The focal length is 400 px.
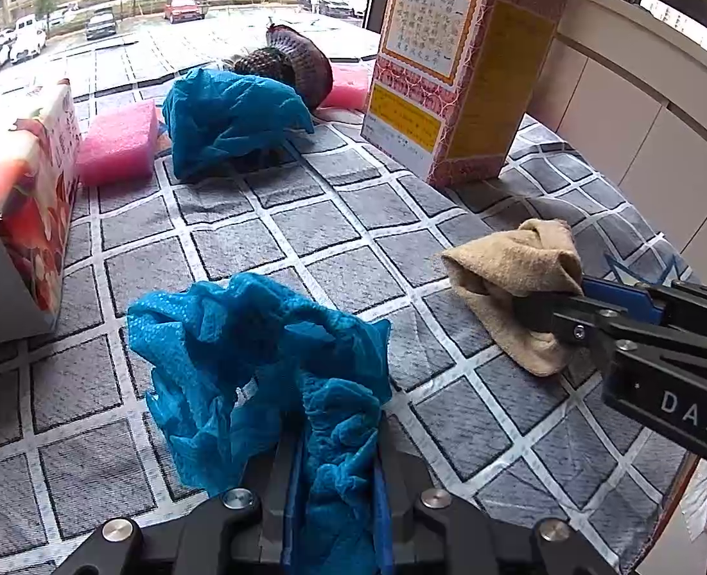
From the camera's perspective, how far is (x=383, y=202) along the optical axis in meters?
0.213

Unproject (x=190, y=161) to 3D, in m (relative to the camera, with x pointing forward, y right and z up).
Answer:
(0.192, -0.086, 0.069)

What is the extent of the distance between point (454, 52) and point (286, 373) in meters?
0.185

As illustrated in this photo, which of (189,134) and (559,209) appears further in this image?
(559,209)

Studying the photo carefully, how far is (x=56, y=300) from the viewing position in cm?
12.9

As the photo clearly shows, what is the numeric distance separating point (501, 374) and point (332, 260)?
0.088m

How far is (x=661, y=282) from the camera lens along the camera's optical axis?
0.224 metres

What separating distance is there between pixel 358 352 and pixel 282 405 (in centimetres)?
2.4

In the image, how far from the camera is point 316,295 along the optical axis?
161 mm

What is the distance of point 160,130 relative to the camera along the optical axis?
0.240 meters

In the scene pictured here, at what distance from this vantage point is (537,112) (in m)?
1.159

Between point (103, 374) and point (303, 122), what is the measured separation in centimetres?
18.1

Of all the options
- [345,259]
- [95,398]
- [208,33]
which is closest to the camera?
[95,398]

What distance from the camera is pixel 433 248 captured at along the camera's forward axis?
196mm

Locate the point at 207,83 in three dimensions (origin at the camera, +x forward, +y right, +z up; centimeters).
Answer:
(18.8, -7.8, 11.5)

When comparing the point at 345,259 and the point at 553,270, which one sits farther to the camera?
the point at 345,259

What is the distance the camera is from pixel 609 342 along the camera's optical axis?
3.96 inches

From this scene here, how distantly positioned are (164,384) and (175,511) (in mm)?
41

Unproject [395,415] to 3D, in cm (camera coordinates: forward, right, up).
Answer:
(13.1, 1.5, -4.4)

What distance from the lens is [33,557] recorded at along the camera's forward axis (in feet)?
0.232

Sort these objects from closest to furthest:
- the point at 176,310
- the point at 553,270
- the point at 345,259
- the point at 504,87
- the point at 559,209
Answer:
the point at 176,310
the point at 553,270
the point at 345,259
the point at 504,87
the point at 559,209

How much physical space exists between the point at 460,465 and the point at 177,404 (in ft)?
0.302

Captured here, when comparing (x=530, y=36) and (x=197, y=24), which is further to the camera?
(x=197, y=24)
